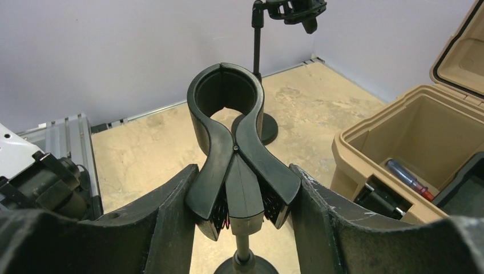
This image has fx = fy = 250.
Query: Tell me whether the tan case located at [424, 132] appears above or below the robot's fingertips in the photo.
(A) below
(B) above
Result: B
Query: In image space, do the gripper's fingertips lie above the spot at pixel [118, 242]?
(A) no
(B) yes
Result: B
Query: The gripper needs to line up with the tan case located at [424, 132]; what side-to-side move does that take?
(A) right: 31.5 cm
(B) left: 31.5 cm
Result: A
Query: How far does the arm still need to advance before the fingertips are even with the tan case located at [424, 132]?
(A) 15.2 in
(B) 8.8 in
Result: B
